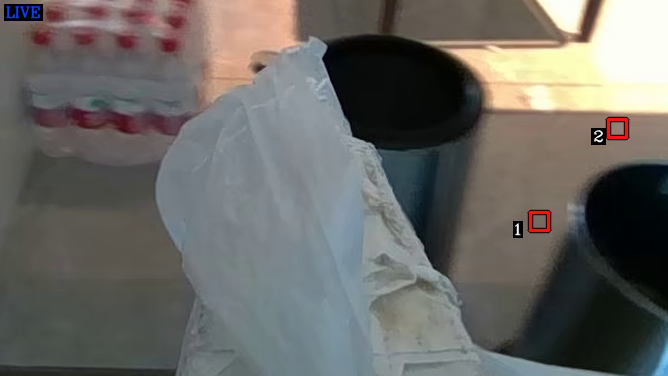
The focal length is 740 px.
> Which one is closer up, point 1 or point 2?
Point 1
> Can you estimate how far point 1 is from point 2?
About 30.9 cm
